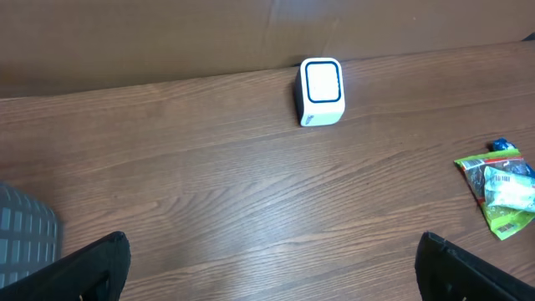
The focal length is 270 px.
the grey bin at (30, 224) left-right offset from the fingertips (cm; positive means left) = 32.1
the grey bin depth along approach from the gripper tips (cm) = 20.8
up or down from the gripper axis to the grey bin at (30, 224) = down
